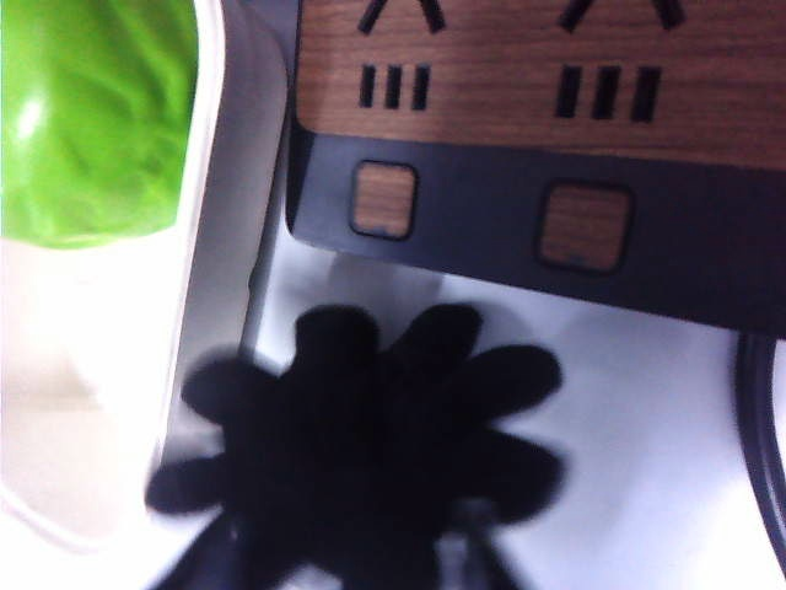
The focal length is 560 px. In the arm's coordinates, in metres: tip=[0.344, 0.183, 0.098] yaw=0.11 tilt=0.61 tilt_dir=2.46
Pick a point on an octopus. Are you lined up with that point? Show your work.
Octopus: at (381, 430)
Going straight down, the gripper lands at: (409, 459)
Error right in the picture ≈ -0.008 m
Error up in the picture ≈ 0.004 m
Picture right, in the arm's axes = (cos(yaw), sin(yaw)) = (cos(0.11), sin(0.11)) = (0.994, 0.110)
Picture up, in the arm's axes = (-sin(yaw), cos(yaw)) = (-0.110, 0.994)
Move = error right * picture right + error up * picture up = -0.008 * (0.994, 0.110) + 0.004 * (-0.110, 0.994) = (-0.008, 0.003) m
New position = tip + move = (0.344, 0.183) + (-0.008, 0.003) = (0.336, 0.186) m
Length of the move = sqrt((-0.008)^2 + 0.003^2) = 0.009 m
Lined up (within 0.02 m)? 0.009 < 0.02, so yes
